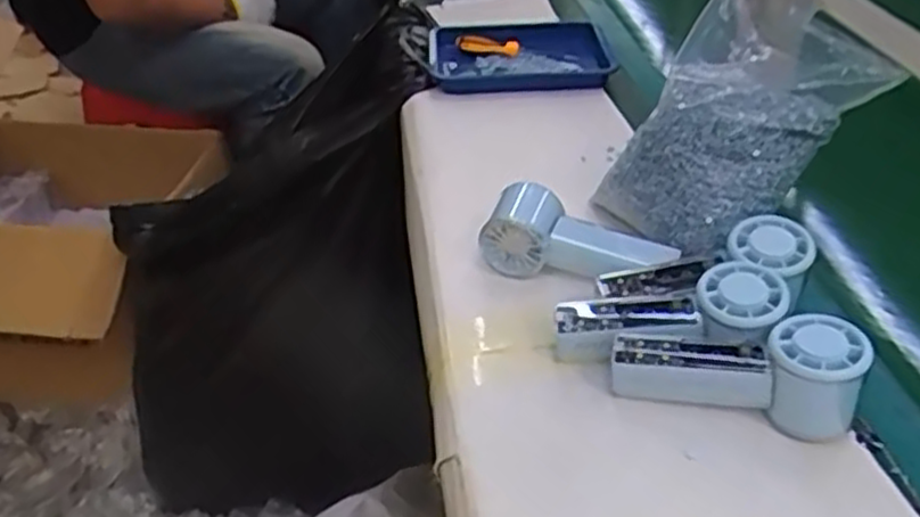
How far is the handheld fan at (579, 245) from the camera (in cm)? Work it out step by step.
Edge pixels: (507, 186), (668, 262)
Real size ≈ 13.9 cm
Apparent size = √((668 - 507)² + (262 - 186)²) = 178 px
Focal length ≈ 830 px
Distance = focal length · real size / apparent size = 830 · 13.9 / 178 = 64.8 cm
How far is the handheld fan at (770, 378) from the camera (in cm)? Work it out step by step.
Edge pixels: (616, 337), (858, 397)
Real size ≈ 15.7 cm
Apparent size = √((858 - 616)² + (397 - 337)²) = 249 px
Distance = focal length · real size / apparent size = 830 · 15.7 / 249 = 52.3 cm
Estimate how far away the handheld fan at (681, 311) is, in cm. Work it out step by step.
Edge pixels: (555, 334), (785, 286)
Real size ≈ 15.7 cm
Apparent size = √((785 - 555)² + (334 - 286)²) = 235 px
Distance = focal length · real size / apparent size = 830 · 15.7 / 235 = 55.5 cm
